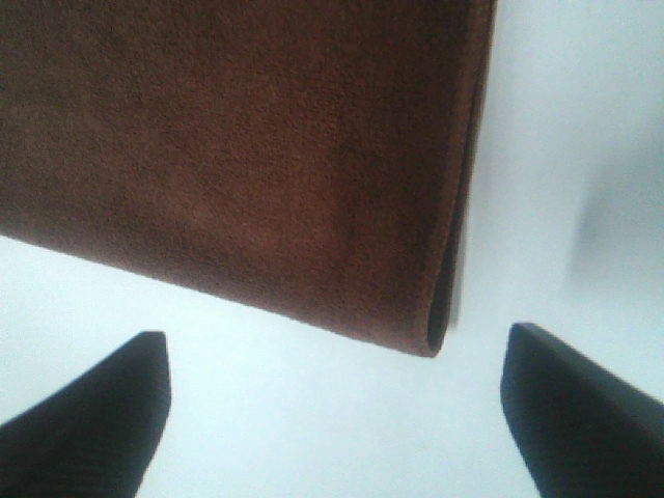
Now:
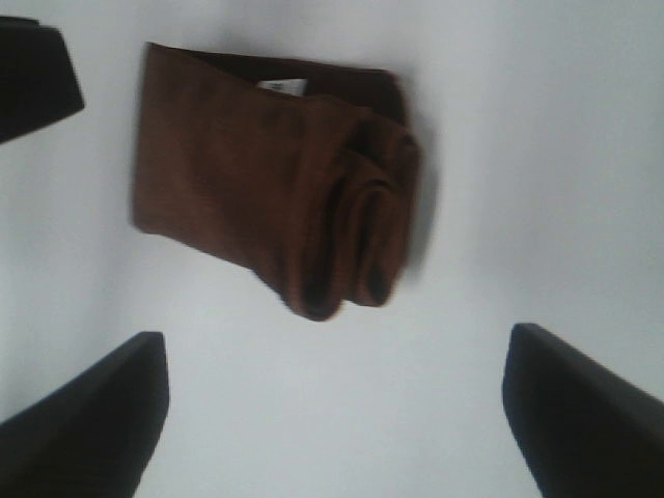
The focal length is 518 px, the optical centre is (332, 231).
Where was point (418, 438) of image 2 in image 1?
[279, 393]
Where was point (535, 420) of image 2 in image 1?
on the gripper
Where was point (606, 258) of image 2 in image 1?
[486, 156]
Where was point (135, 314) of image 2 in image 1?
out of view
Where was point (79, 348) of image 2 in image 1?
out of view
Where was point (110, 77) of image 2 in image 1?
out of view
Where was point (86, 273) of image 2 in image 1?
out of view
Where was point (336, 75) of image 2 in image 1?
out of view
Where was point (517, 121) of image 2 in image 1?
out of view
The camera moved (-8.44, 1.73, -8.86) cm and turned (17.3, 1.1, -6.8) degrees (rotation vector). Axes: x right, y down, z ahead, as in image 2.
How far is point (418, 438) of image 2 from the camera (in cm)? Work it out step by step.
In image 1: (279, 393)
Lens distortion: small
Corrected for the turn = (279, 393) rotated by (-17.3, -1.1, 6.8) degrees = (227, 580)
Shift in x = 227 − 418 = -191 px
Pixels from centre = 227 − 332 = -105 px
Depth = (focal length × move right − pixels from centre × move ahead) / shift = (518 × (-8.44) − (-105) × (-8.86)) / (-191) = (-4371.92 − 930.3) / (-191) = -5302.22 / (-191) = 27.8 cm
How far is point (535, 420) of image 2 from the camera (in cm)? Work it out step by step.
In image 1: it moves with the camera, so can't triangulate
Depth ≈ 10.6 cm
